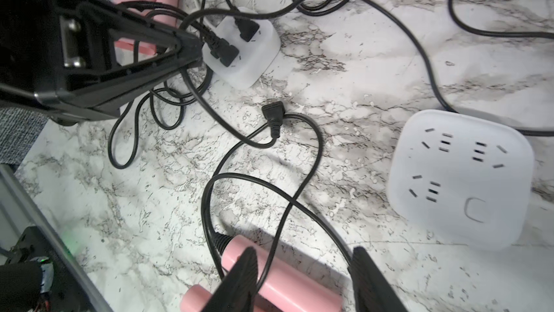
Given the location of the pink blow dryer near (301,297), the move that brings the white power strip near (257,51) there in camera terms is 6.0 centimetres right, 23.8 centimetres down and 10.2 centimetres back.
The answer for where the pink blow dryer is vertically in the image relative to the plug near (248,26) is down.
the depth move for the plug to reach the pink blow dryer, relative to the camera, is closer
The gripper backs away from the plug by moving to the right.
